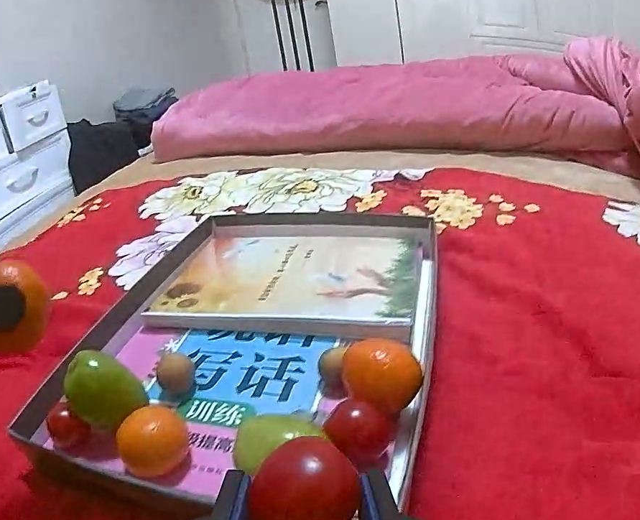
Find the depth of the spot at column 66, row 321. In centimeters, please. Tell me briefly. The spot at column 66, row 321 is at a depth of 35 cm.
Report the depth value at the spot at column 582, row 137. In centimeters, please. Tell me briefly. The camera sees the spot at column 582, row 137 at a depth of 65 cm.
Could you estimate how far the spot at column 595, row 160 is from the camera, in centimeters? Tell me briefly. The distance between the lens and the spot at column 595, row 160 is 66 cm.
